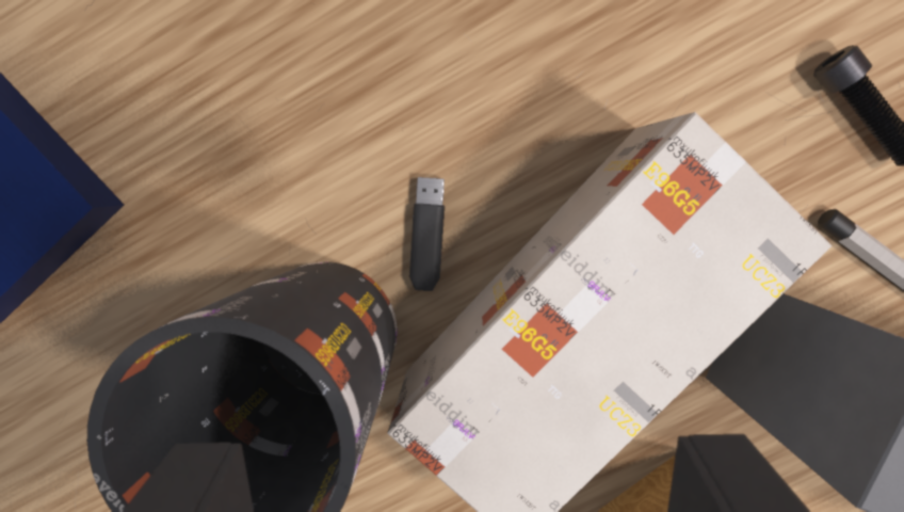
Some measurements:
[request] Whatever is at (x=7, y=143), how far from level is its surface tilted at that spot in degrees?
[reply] 0 deg.
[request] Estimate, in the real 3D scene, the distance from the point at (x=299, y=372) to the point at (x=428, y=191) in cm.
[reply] 10.7 cm.
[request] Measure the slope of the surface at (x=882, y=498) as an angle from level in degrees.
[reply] 0 deg.
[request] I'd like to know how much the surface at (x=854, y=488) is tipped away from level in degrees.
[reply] 90 deg.
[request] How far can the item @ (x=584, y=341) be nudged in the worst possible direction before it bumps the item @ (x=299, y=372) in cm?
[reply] 0.7 cm.
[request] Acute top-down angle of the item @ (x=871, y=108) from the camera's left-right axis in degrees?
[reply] 49 deg.
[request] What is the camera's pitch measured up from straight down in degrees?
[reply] 8 deg.
